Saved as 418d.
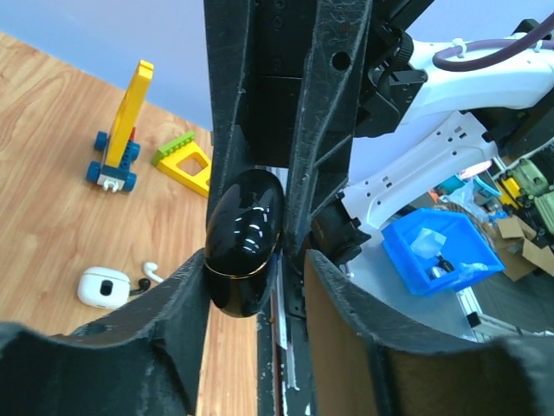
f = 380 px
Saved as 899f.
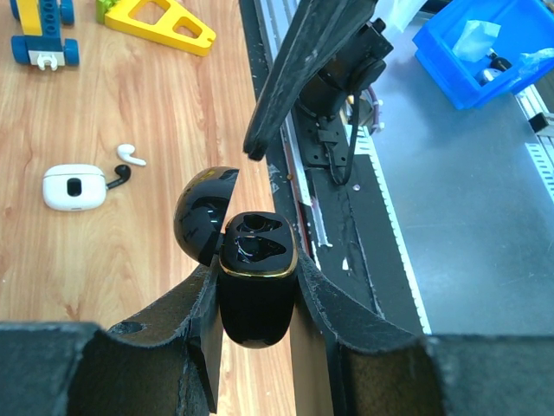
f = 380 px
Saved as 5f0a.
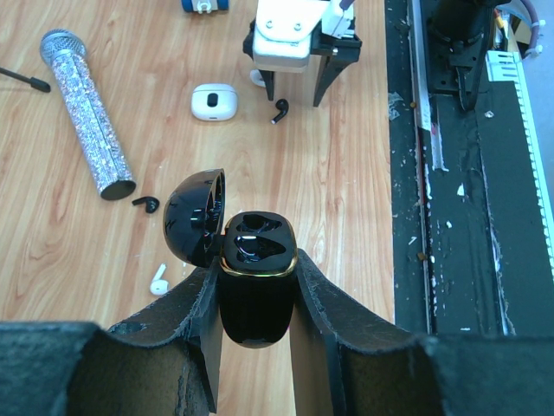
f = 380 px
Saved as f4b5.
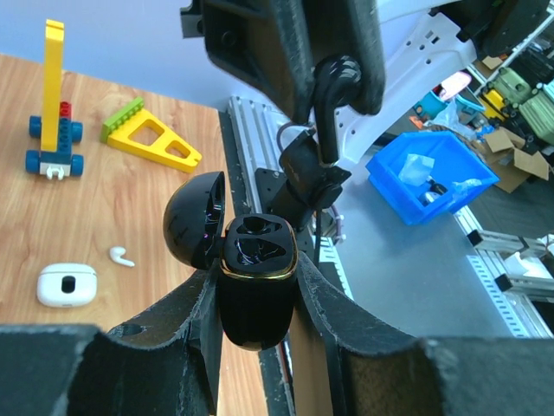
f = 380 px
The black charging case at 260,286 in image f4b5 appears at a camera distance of 10.1 centimetres.
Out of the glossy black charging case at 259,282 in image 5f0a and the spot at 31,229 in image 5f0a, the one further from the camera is the spot at 31,229 in image 5f0a.
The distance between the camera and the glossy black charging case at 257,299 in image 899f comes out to 9.8 centimetres.
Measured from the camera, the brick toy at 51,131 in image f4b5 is 40.5 centimetres away.
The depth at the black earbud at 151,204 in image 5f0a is 39.2 centimetres.
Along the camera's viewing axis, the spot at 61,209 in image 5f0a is 39.9 centimetres out.
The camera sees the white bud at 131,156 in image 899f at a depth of 38.5 centimetres.
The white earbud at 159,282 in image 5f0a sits 36.3 centimetres from the camera.
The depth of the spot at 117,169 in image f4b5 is 50.6 centimetres.
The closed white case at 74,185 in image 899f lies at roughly 33.2 centimetres from the camera.
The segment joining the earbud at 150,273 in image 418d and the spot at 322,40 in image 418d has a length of 38.3 centimetres.
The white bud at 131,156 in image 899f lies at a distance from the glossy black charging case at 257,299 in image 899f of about 33.2 centimetres.
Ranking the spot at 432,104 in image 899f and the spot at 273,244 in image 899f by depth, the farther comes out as the spot at 432,104 in image 899f.
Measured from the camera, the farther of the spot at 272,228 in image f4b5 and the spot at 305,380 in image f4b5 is the spot at 272,228 in image f4b5.
